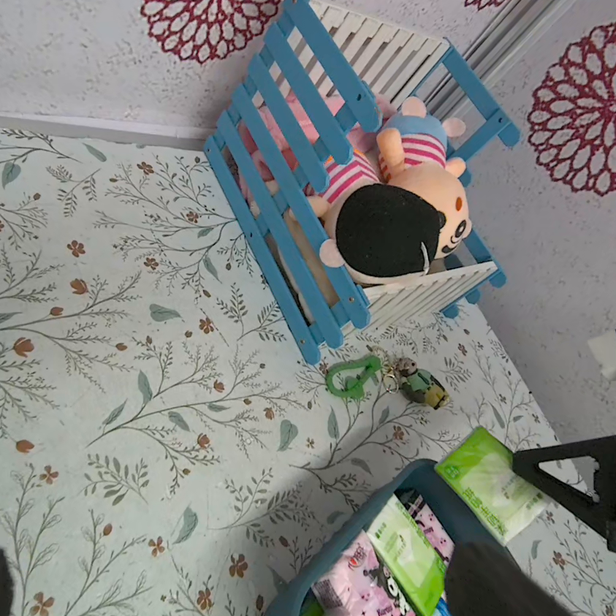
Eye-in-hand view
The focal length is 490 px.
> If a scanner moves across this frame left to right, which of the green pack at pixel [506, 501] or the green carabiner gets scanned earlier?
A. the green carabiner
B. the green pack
A
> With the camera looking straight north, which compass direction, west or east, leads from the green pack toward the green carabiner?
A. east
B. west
B
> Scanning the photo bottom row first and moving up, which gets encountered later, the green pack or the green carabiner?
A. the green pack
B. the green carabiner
B
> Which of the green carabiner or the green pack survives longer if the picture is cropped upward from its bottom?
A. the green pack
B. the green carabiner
B
